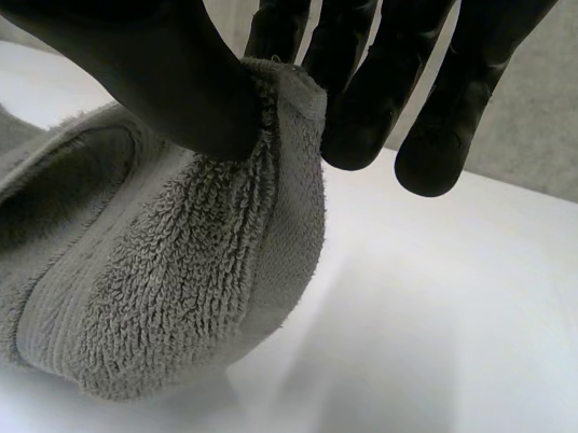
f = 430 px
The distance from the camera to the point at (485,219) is 0.529 meters.
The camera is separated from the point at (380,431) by 0.267 meters.
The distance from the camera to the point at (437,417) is 0.281 meters.
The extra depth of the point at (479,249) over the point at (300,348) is 0.148 meters.
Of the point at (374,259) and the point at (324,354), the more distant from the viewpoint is the point at (374,259).
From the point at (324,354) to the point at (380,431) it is 0.063 meters.
